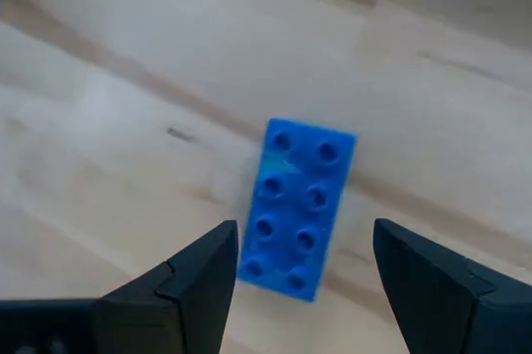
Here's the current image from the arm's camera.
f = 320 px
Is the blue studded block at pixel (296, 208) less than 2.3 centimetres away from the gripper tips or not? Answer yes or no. Yes.
